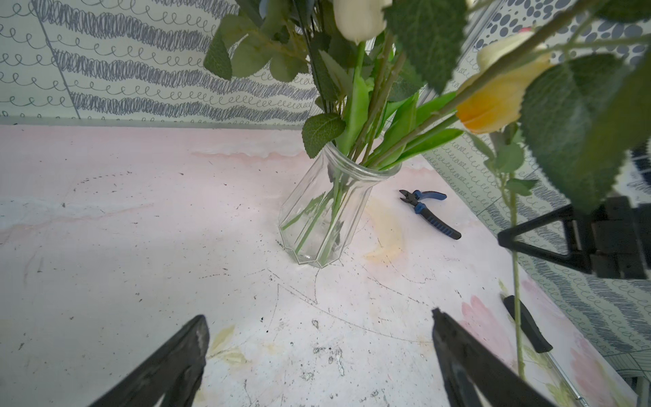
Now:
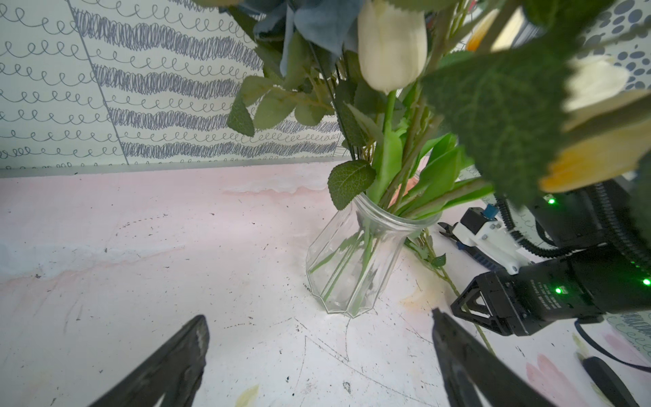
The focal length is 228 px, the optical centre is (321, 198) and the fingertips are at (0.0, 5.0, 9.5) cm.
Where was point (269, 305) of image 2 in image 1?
[243, 258]
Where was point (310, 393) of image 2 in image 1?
[282, 330]
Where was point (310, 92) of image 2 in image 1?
[286, 42]
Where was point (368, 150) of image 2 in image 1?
[339, 105]
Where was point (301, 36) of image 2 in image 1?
out of view
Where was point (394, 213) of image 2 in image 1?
[361, 165]
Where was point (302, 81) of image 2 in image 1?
[280, 28]
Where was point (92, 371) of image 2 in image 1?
[62, 318]
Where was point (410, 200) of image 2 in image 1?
[376, 154]
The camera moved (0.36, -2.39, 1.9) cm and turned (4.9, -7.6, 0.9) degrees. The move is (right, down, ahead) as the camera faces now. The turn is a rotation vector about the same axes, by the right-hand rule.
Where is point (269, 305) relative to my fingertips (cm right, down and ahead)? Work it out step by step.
Same point in image 1: (243, 258)
Lens distortion: small, but non-square pixels can throw off triangulation
Depth by eye ~ 28.8 cm
Right of the camera ~ -6.5 cm
Down from the camera ~ 12.7 cm
From the fingertips = (right, down, depth) - fingertips = (-6.5, 12.7, 28.8) - (0.0, 5.0, 9.5) = (-6.5, 7.7, 19.3) cm
Between the fingers? no
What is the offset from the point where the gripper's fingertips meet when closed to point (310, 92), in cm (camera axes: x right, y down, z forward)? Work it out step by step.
Same point in image 1: (286, 42)
Lens distortion: small, but non-square pixels can throw off triangulation
Depth by eye ~ 17.2 cm
Right of the camera ~ -0.8 cm
Down from the camera ~ -7.5 cm
From the fingertips = (right, down, depth) - fingertips = (-0.8, -7.5, 17.2) - (0.0, 5.0, 9.5) = (-0.8, -12.5, 7.7) cm
Between the fingers? no
